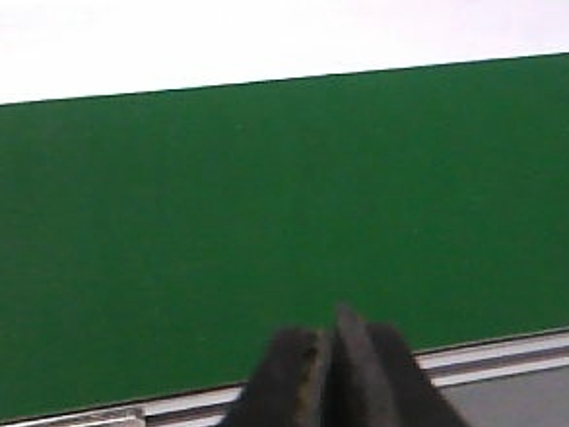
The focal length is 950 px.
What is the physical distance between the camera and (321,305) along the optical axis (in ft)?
1.09

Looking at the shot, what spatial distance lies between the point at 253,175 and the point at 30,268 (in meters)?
0.09

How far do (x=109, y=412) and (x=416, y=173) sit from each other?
15.3 centimetres

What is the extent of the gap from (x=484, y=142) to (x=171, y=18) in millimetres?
233

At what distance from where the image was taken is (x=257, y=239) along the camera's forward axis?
35.1 cm

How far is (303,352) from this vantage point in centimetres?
11.2

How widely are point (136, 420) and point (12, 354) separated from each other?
0.05 metres

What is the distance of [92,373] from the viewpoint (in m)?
0.31

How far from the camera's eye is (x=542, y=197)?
0.37m

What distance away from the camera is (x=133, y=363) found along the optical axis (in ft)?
1.02

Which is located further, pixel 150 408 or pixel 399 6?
pixel 399 6

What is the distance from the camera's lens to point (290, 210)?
1.187 ft

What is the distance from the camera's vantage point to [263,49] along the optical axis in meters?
0.54

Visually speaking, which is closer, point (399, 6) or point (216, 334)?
point (216, 334)

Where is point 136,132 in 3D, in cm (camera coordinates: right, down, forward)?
(-6.0, -3.3, 38.7)

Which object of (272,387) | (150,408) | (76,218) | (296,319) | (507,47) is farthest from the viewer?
(507,47)

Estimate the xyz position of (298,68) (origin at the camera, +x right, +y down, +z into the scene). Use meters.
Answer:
(0.008, -0.081, 0.529)

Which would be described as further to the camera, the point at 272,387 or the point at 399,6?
the point at 399,6

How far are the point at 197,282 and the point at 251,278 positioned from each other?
1.9 cm

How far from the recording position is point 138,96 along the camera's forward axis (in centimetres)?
40.1

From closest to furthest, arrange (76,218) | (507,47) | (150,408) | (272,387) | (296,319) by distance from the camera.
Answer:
(272,387)
(150,408)
(296,319)
(76,218)
(507,47)

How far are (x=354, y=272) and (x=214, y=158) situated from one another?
7.7cm

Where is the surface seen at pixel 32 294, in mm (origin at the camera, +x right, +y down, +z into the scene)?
(-85, 27, 330)
